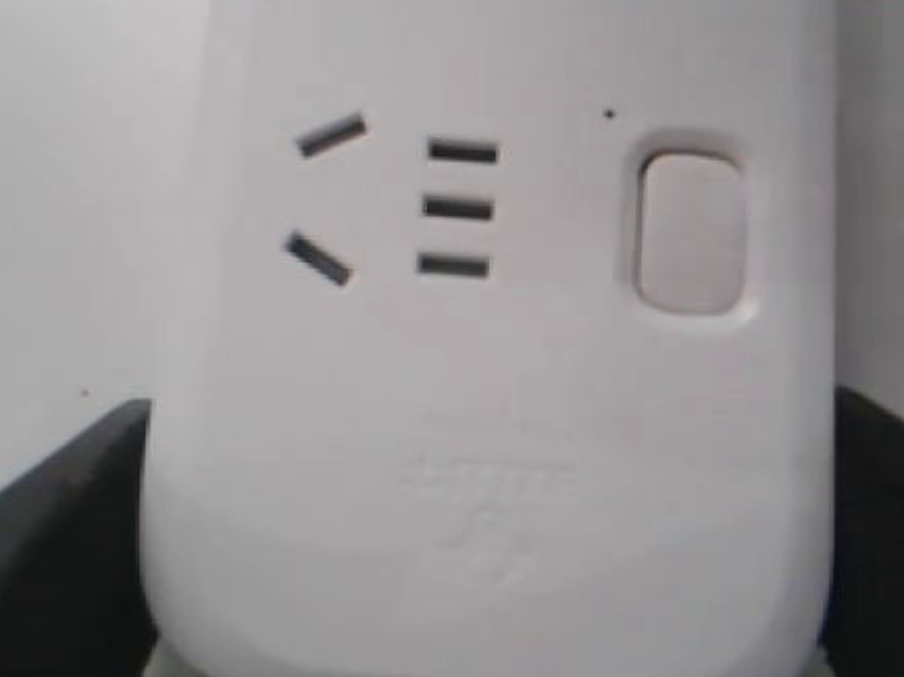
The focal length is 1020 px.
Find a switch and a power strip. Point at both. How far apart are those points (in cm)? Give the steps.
Switch: pixel (694, 209), depth ≈ 11.0 cm
Power strip: pixel (490, 459), depth ≈ 10.3 cm
Gap across the image ≈ 3.3 cm
Depth gap = 11.0 - 10.3 = 0.7 cm
Distance = √(gap across the image² + depth gap²) = √(3.3² + 0.7²) = 3.4 cm
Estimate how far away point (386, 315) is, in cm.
10.5
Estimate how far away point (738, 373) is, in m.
0.106
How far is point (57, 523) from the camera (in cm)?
9.1
